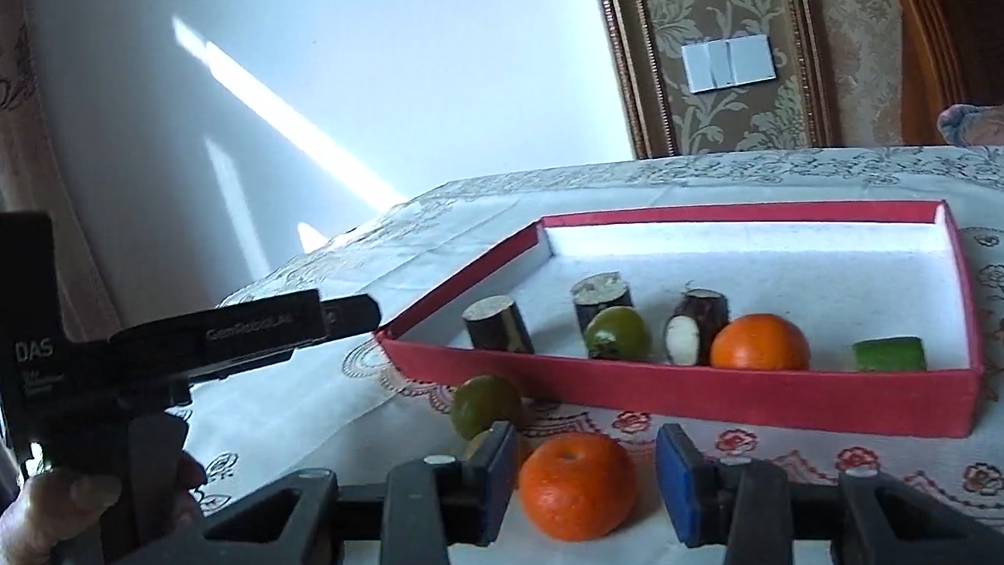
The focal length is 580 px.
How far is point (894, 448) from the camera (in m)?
0.20
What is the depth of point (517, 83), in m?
1.01
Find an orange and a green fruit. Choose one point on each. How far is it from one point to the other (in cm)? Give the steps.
Orange: pixel (579, 483), depth ~ 19.4 cm
Green fruit: pixel (617, 332), depth ~ 28.8 cm
Difference across the image ~ 5.0 cm
Depth difference = 28.8 - 19.4 = 9.4 cm
Total distance = sqrt(difference across the image**2 + depth difference**2) = sqrt(5.0**2 + 9.4**2) = 10.6 cm
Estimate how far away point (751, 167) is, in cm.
61.9
